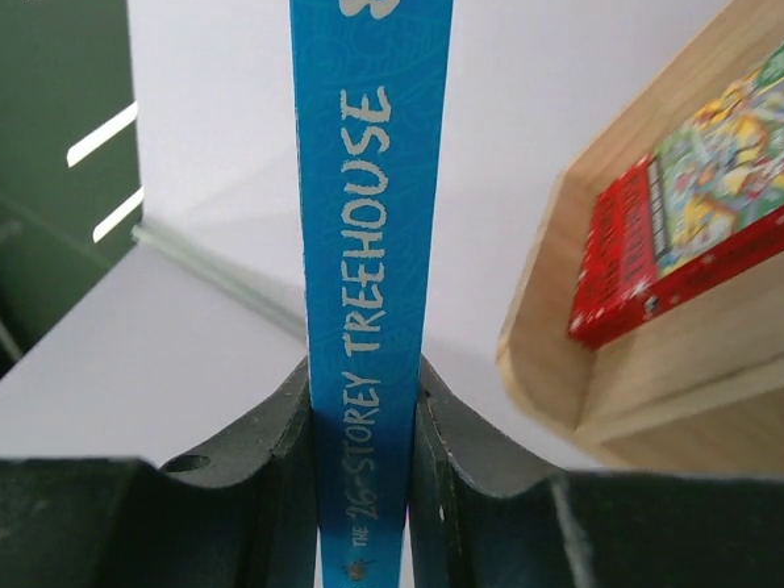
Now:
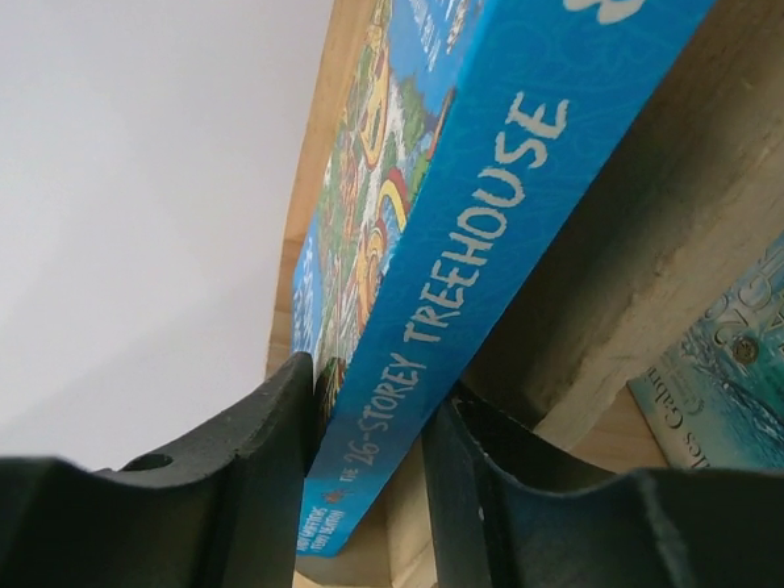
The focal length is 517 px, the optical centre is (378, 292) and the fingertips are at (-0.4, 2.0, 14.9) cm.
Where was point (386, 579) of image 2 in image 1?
[574, 420]
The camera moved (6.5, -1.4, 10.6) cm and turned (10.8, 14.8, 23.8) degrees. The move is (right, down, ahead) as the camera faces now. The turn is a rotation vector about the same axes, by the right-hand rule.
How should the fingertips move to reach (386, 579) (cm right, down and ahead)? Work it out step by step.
In image 1: (574, 420)
Lens distortion: small
Corrected for the turn = (574, 420) rotated by (-10.8, -14.8, -23.8) degrees = (494, 450)
Shift in y = 450 − 579 = -129 px
Pixels from centre = 450 − 292 = 158 px
Depth = (focal length × move down − pixels from centre × move ahead) / shift = (517 × (-1.4) − 158 × 10.6) / (-129) = (-723.8 − 1674.8) / (-129) = -2398.6 / (-129) = 18.6 cm
Right of the camera = (x − centre x) × depth / focal length = (386 − 378) × 18.6 / 517 = 0.3 cm
Down from the camera = (y − centre y) × depth / focal length = (579 − 292) × 18.6 / 517 = 10.3 cm
Offset = (right, down, depth) − fingertips = (0.3, 10.3, 18.6) − (-0.4, 2.0, 14.9) = (0.7, 8.3, 3.7) cm
Would closing now pinch that exact spot? no
